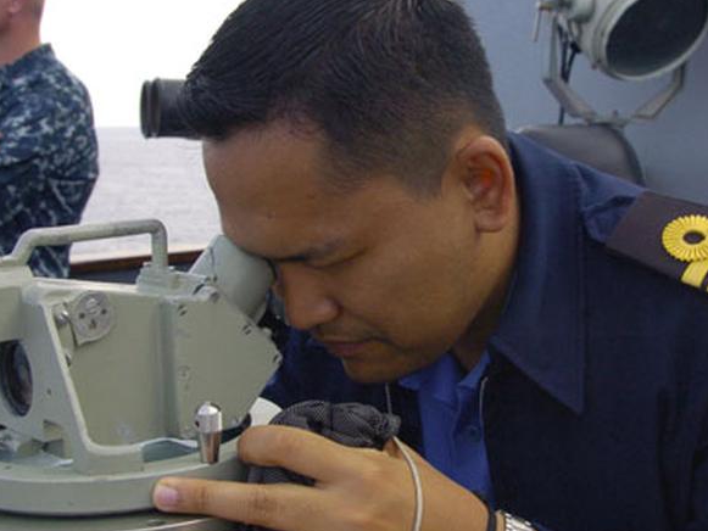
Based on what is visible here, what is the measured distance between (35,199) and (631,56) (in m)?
1.80

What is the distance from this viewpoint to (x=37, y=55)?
112 inches

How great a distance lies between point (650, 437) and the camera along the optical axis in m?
1.11

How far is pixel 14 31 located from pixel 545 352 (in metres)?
2.19

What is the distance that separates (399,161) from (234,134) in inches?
6.6

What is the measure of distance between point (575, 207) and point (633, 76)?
2080 millimetres

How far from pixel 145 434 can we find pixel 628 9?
2.43m

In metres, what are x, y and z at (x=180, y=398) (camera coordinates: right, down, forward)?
(-0.15, 0.11, 0.89)

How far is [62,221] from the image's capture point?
9.03 ft

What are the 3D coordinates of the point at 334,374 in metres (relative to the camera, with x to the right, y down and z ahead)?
(-0.03, 0.15, 1.42)

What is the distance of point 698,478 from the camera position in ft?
3.54

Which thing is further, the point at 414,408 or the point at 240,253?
the point at 414,408

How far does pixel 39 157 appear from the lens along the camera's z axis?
2624 mm

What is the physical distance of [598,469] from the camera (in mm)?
1156

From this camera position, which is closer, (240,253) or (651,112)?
(240,253)

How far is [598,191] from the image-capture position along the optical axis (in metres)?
1.29

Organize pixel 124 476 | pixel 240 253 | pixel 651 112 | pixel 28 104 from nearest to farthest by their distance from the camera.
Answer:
pixel 124 476 < pixel 240 253 < pixel 28 104 < pixel 651 112

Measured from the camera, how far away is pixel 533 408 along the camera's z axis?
3.89ft

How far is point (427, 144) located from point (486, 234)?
0.16 metres

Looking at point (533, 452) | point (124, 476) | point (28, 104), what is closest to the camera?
point (124, 476)

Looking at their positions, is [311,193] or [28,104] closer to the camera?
[311,193]

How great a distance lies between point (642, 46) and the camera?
10.4ft

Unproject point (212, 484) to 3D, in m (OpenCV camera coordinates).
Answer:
(-0.11, 0.17, 0.79)
